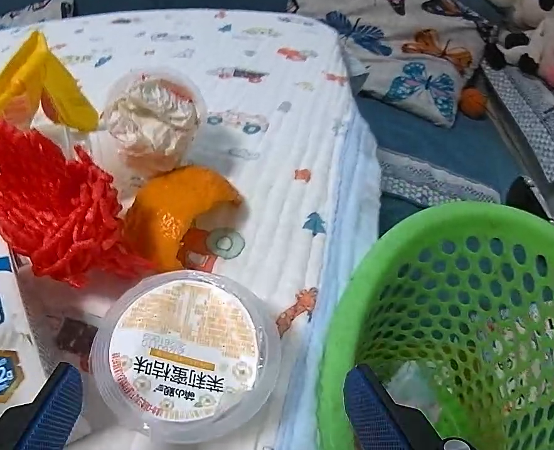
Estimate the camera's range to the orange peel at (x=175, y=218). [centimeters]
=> The camera is 18.3 centimeters from the orange peel at (x=175, y=218).
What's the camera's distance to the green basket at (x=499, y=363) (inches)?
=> The depth is 12.2 inches.
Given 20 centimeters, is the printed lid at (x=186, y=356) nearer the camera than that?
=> yes
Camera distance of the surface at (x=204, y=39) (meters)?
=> I'd estimate 0.414 meters.
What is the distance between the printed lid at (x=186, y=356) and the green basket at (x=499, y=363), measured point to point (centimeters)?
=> Around 31.7 centimeters, point to point.
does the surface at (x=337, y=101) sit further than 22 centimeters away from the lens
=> yes
